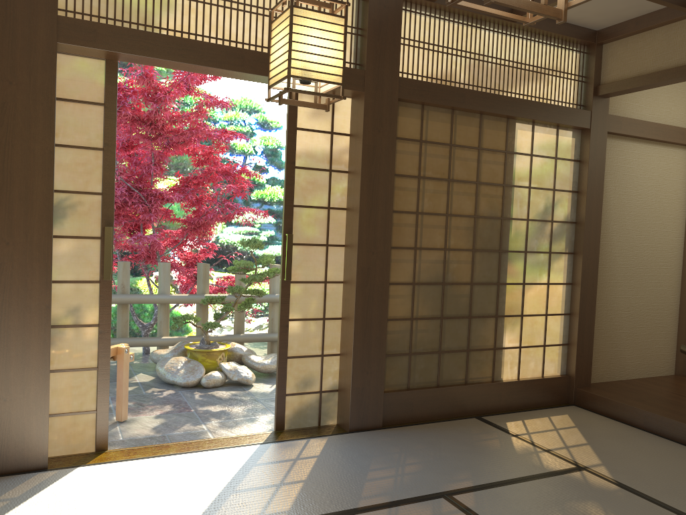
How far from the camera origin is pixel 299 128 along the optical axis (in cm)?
386

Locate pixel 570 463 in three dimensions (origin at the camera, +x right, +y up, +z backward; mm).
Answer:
(1356, -1229, -3543)

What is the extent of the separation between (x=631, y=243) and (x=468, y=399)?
208cm

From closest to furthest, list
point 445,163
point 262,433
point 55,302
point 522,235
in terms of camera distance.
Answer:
1. point 55,302
2. point 262,433
3. point 445,163
4. point 522,235

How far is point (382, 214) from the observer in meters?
3.94

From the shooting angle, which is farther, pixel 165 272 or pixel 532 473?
pixel 165 272

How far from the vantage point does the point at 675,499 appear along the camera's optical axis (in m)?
3.11

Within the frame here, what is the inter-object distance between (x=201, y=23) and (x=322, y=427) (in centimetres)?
266

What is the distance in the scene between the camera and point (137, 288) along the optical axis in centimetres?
943

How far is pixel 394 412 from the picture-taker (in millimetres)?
4133

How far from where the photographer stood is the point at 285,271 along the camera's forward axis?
12.7ft

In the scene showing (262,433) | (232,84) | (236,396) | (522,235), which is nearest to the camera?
(262,433)

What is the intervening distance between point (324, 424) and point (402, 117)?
2.18 meters

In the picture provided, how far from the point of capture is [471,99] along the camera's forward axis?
4208mm

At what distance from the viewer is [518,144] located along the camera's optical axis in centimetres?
453

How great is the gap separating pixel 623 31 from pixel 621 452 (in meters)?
3.05

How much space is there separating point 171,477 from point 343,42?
2.32 meters

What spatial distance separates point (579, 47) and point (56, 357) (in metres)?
4.38

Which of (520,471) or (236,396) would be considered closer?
(520,471)

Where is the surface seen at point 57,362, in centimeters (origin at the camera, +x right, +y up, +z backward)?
(-159, -59, -332)

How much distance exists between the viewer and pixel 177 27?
11.1 ft

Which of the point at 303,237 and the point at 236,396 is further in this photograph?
the point at 236,396

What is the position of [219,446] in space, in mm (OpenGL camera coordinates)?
(-746, -1142, -3583)
